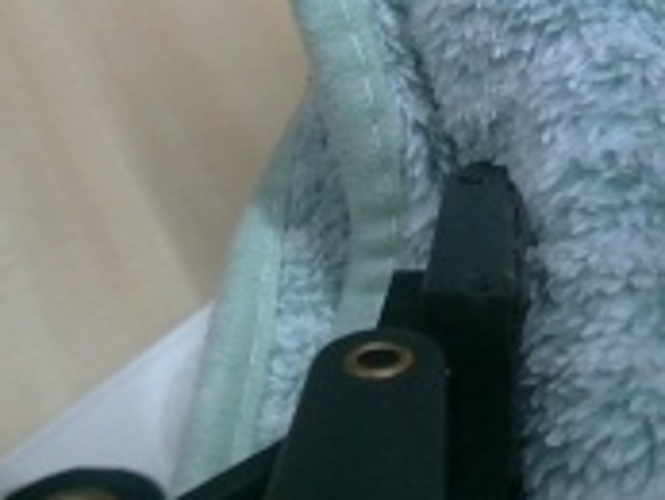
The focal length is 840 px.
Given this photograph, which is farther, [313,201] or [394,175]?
[313,201]

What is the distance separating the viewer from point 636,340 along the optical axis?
77 millimetres

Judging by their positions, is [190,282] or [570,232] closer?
[570,232]

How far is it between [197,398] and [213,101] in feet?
0.26

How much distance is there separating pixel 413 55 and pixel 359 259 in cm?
2.7

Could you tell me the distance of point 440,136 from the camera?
0.10m

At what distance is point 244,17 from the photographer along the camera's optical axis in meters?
0.19

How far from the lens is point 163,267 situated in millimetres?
158

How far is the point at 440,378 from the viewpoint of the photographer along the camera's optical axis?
0.07 metres

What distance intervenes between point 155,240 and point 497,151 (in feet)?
0.27

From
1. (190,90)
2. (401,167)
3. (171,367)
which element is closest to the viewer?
(401,167)

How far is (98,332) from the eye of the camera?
15.4 centimetres

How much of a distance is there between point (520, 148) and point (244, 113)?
0.09 m

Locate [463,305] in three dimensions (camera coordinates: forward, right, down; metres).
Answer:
(0.072, 0.011, 0.005)

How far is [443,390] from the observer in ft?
0.22

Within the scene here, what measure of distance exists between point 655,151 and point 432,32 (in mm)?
32

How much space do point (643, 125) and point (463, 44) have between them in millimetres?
24

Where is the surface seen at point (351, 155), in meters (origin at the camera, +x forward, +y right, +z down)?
(0.110, 0.003, -0.012)

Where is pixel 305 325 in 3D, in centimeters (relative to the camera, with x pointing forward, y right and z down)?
(11.2, -0.3, 0.9)

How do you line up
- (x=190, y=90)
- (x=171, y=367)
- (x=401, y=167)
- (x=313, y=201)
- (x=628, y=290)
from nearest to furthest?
(x=628, y=290)
(x=401, y=167)
(x=313, y=201)
(x=171, y=367)
(x=190, y=90)

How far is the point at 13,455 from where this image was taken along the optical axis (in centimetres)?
14.5

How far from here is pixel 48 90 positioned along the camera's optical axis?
18.6 centimetres

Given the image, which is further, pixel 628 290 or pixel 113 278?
pixel 113 278
